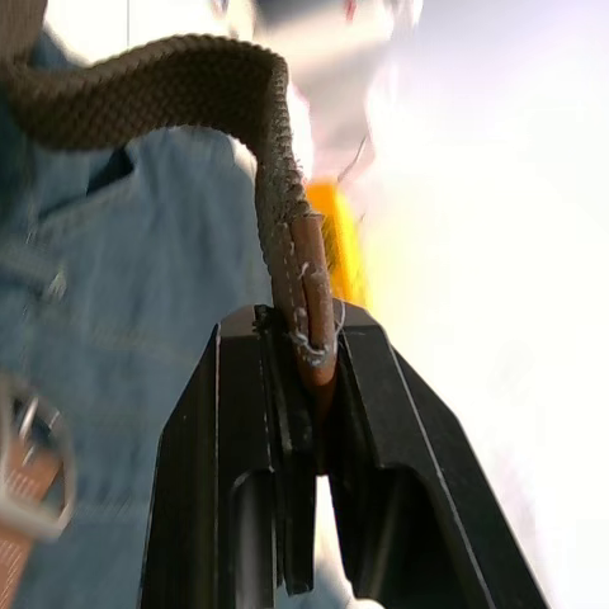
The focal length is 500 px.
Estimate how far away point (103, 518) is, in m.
0.20
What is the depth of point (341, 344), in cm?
7.0
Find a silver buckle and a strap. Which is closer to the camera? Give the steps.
Silver buckle: pixel (38, 520), depth ≈ 15.8 cm
Strap: pixel (198, 81), depth ≈ 12.4 cm
Depths: 12.4 < 15.8
Answer: strap
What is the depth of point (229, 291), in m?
0.34
